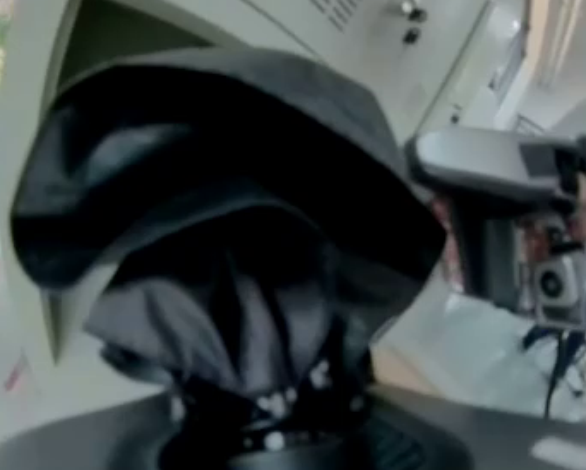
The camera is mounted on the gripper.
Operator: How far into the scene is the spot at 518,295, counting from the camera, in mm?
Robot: The spot at 518,295 is at a depth of 135 mm.
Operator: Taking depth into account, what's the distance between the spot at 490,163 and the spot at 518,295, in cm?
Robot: The Euclidean distance from the spot at 490,163 to the spot at 518,295 measures 9.3 cm.
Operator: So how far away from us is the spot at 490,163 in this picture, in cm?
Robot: The spot at 490,163 appears at a camera distance of 10.7 cm.
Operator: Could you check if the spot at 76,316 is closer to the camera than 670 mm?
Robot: Yes
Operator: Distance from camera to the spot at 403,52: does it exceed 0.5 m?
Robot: No
